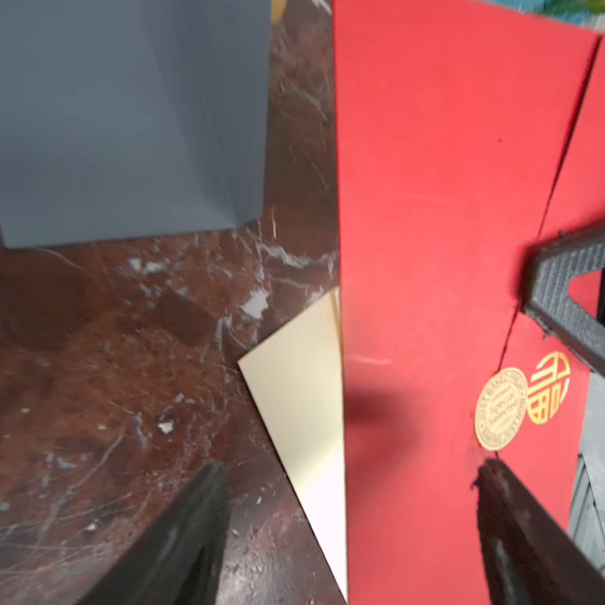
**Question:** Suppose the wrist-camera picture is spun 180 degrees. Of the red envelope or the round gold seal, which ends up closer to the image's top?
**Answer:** The round gold seal

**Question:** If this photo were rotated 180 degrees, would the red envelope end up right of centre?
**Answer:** No

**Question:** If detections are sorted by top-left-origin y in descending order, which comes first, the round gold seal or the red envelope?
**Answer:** The round gold seal

